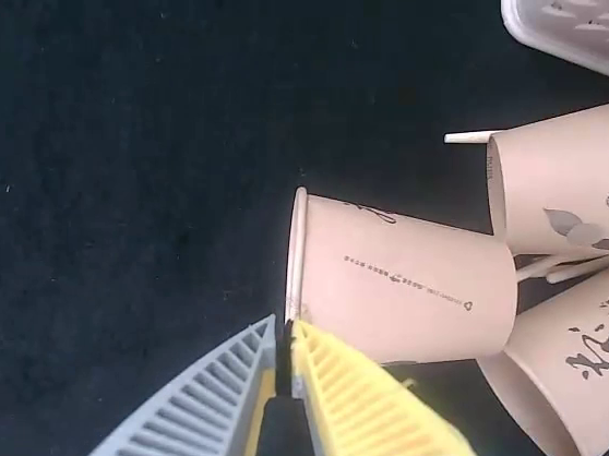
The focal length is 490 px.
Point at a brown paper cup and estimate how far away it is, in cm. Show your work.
Location: (597, 180)
Opposite edges: (591, 109), (591, 252)
Size in the image = 252 - 109 = 143 px
Real size ≈ 5.7 cm
Depth = focal length · real size / size in the image = 490 · 5.7 / 143 = 19.5 cm
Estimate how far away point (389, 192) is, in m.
0.23
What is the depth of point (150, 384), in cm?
24.2
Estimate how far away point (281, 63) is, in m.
0.22
